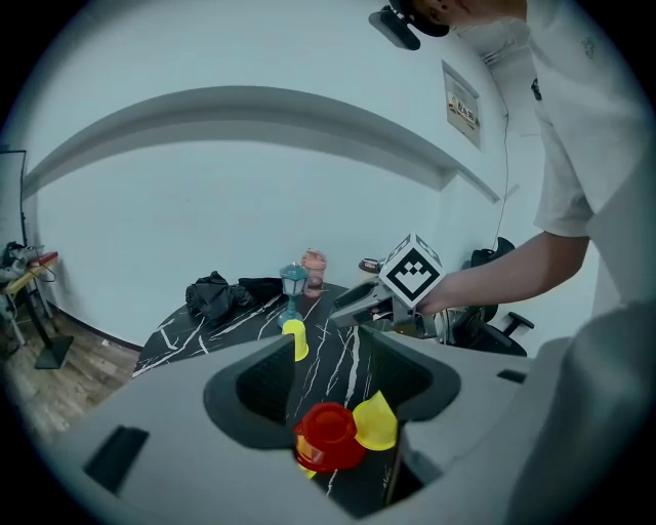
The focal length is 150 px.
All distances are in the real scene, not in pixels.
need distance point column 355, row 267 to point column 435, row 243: I'd say 58 cm.
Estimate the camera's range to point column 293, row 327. Close to 32 cm.
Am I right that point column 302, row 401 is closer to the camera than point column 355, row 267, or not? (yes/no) yes
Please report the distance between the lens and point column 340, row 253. Roughly 77 cm from the viewpoint.
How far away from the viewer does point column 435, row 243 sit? The camera is 90 cm from point column 435, row 243.
